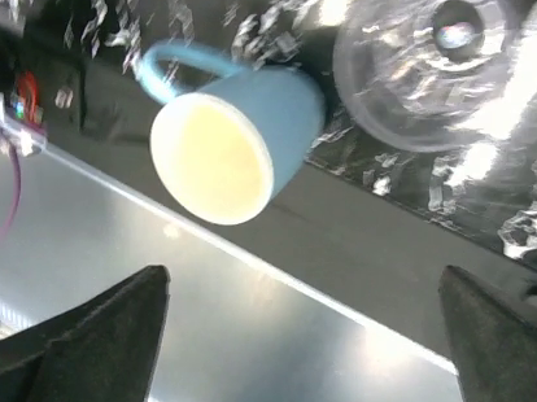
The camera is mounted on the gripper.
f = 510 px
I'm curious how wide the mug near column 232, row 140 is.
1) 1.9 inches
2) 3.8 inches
2)

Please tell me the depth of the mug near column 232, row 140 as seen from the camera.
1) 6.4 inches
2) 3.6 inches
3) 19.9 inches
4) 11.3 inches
4)

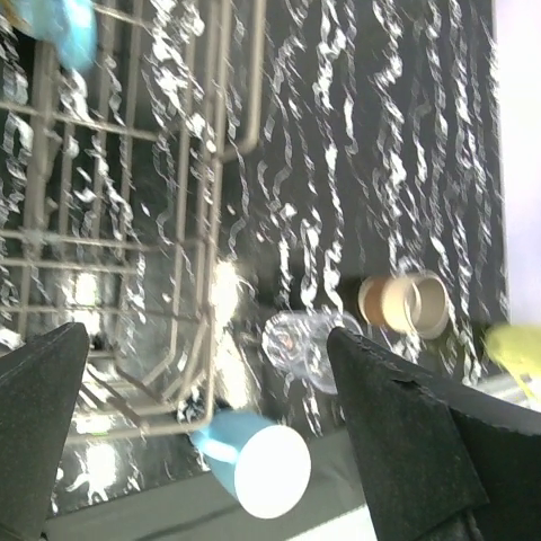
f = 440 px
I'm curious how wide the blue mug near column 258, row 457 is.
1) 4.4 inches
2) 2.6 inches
1)

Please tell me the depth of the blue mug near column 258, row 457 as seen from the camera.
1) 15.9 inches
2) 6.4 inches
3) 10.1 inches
1)

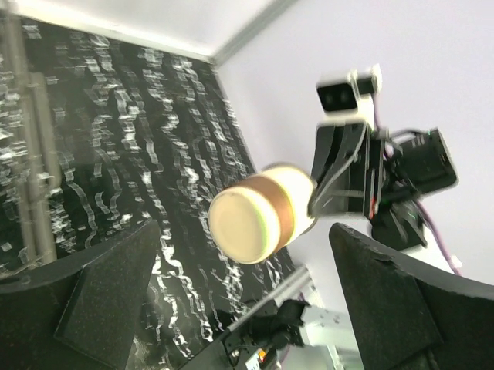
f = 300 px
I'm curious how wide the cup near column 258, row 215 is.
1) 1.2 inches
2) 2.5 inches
2)

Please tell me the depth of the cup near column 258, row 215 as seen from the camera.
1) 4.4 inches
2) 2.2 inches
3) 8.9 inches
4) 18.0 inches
3)

